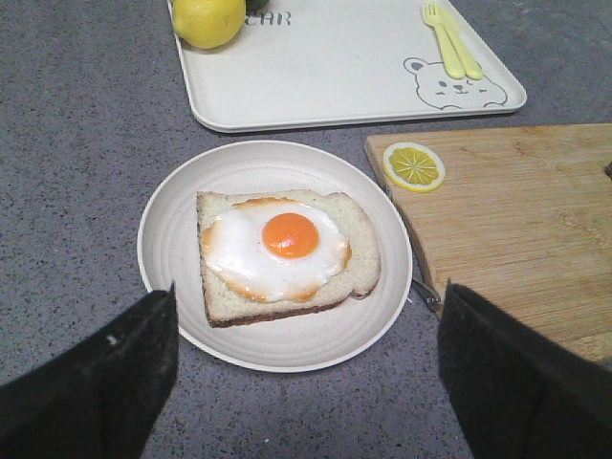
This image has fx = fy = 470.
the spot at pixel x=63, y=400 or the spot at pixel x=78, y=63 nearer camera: the spot at pixel x=63, y=400
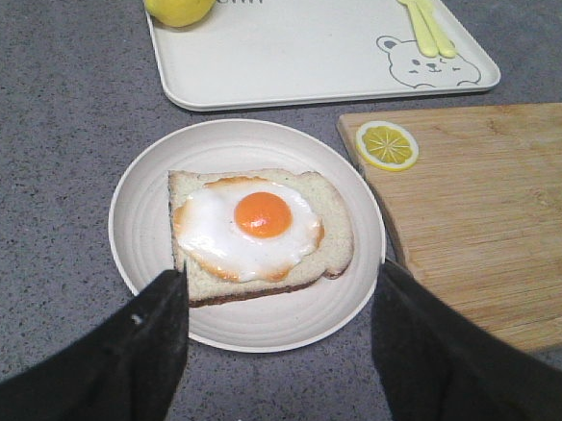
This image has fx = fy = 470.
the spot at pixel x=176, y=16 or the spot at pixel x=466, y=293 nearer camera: the spot at pixel x=466, y=293
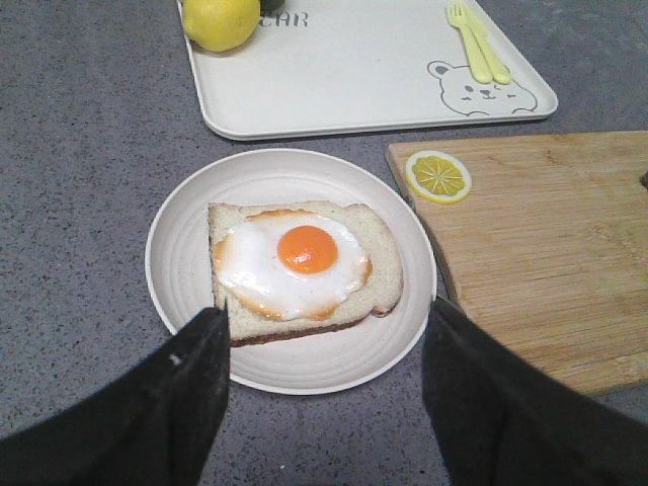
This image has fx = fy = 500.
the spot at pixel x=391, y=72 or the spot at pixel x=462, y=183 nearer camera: the spot at pixel x=462, y=183
